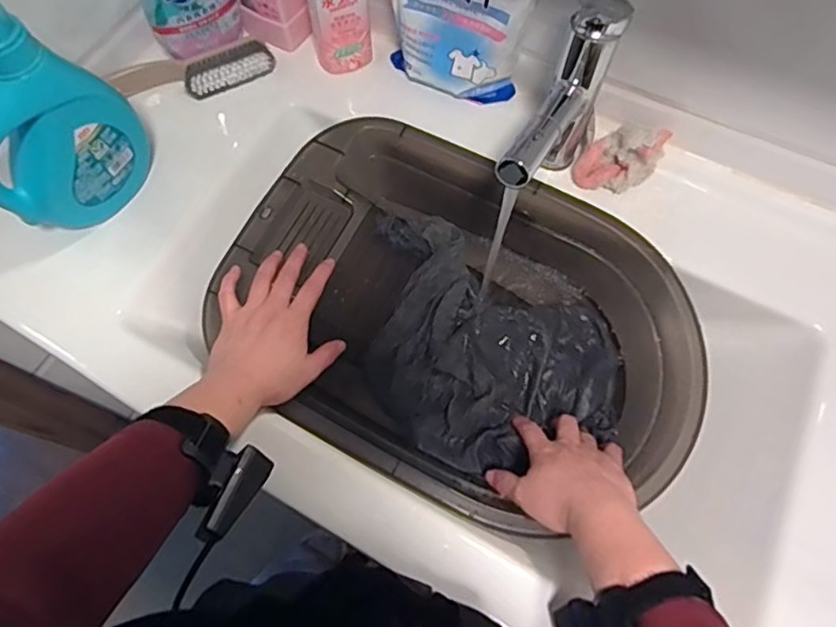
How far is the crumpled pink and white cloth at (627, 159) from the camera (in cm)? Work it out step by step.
Endpoints: (574, 183), (671, 133)
Actual span ~ 11.4 cm
Apparent span = sqrt((671 - 574)**2 + (183 - 133)**2) = 109 px
Focal length ~ 590 px
Depth = focal length * actual span / apparent span = 590 * 11.4 / 109 = 61.7 cm
